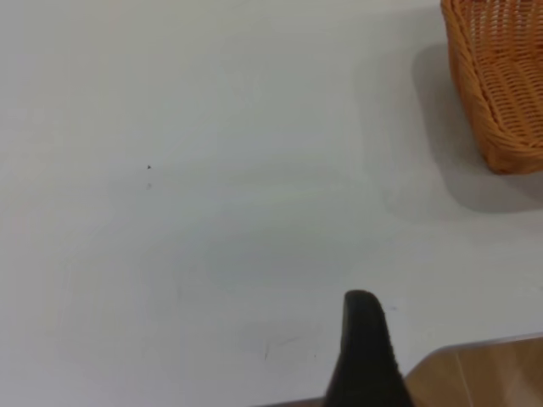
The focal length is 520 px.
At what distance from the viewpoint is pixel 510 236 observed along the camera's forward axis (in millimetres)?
462

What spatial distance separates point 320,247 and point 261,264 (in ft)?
0.179

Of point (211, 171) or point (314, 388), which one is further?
point (211, 171)

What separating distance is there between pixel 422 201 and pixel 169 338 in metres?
0.256

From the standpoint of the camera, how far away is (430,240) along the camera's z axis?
46.2cm

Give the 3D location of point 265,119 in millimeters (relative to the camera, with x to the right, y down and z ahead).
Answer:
(-12, -92, 529)

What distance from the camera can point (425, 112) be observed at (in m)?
0.528

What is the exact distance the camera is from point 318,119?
0.527 metres

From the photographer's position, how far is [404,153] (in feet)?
1.656

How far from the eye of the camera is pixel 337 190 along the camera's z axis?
48.8 centimetres

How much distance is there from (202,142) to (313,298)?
19.4 cm

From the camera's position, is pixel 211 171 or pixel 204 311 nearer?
pixel 204 311

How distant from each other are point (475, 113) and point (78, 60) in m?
0.413

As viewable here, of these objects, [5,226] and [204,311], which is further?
[5,226]

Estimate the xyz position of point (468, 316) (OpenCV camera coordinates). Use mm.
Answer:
(156, 88, 429)

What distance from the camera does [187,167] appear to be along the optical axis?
50.5 centimetres

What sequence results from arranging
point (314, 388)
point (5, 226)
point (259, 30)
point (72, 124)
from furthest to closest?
point (259, 30) > point (72, 124) > point (5, 226) > point (314, 388)

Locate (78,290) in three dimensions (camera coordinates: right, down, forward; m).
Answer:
(-0.172, 0.070, 0.451)

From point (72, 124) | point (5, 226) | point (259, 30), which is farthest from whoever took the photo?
point (259, 30)

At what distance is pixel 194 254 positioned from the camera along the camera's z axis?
462 mm

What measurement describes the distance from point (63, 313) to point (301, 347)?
0.665 feet

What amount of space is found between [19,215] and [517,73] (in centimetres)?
50.5

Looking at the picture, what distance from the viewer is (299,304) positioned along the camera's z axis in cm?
43.8
